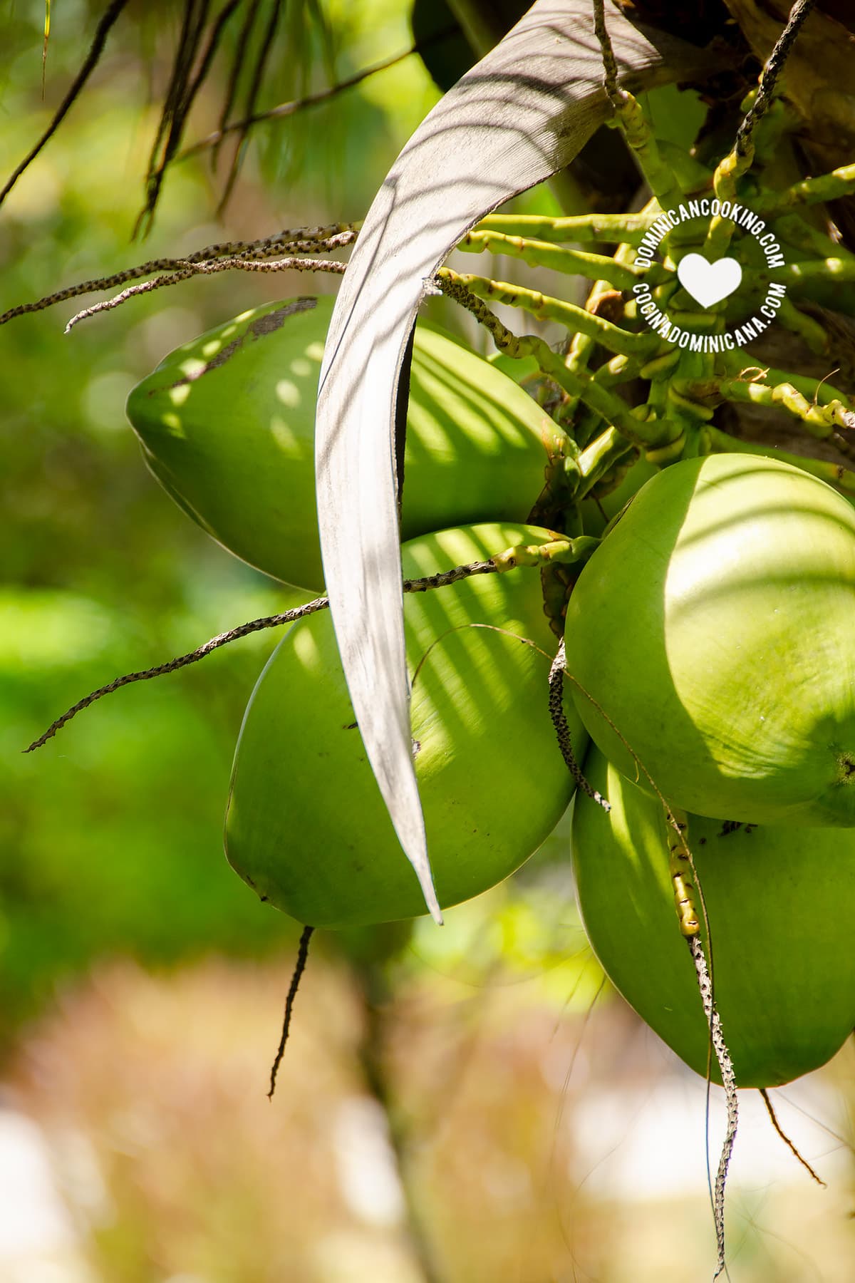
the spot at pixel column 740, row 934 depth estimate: 93.2 centimeters
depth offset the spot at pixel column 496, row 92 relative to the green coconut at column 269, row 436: -18.5 centimeters
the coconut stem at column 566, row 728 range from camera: 86.7 centimeters
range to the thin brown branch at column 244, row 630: 84.0 centimeters
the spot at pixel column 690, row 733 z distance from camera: 81.5 centimeters
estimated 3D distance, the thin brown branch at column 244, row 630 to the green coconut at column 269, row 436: 19.8 centimeters
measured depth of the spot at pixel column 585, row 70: 84.8 centimeters
